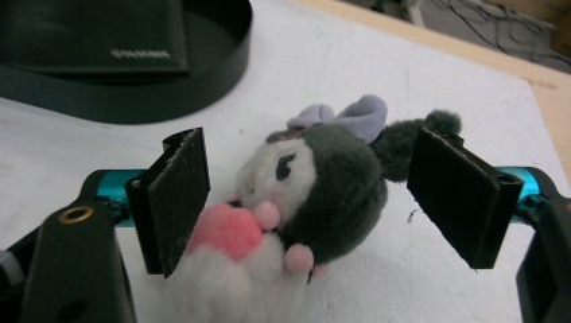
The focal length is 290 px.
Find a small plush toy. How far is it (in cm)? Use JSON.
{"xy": [300, 216], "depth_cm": 10.1}
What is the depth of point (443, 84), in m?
0.25
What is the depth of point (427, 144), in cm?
9.6
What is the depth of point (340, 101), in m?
0.21
